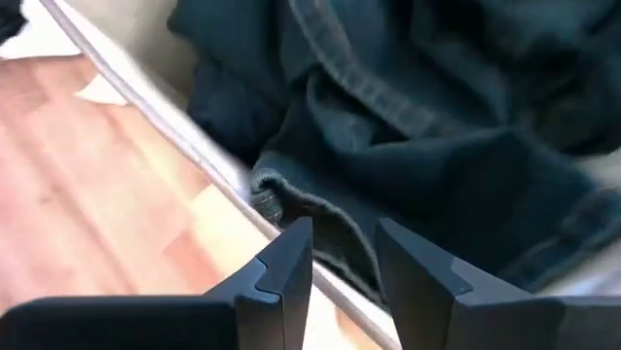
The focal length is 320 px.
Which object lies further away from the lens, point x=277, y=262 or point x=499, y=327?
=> Point x=277, y=262
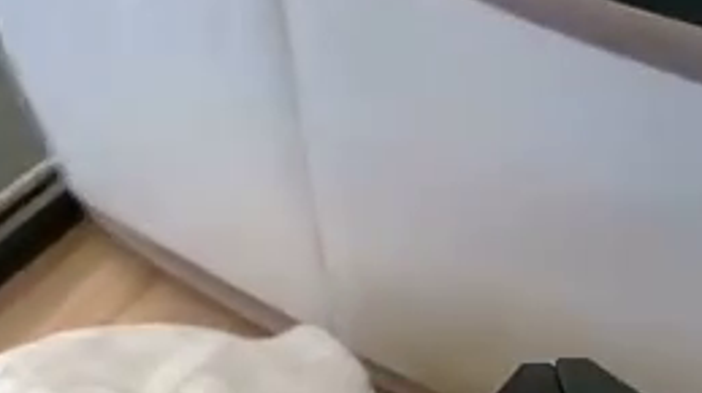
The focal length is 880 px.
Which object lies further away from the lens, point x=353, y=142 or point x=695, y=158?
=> Point x=353, y=142
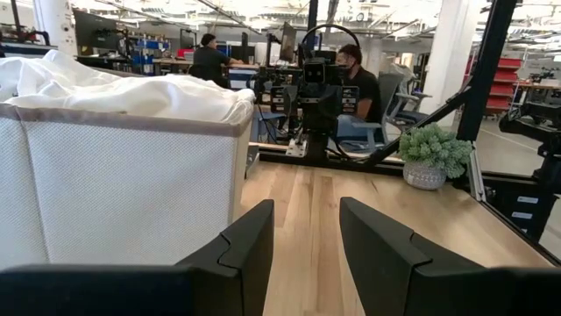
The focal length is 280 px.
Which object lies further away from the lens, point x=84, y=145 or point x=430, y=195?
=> Point x=430, y=195
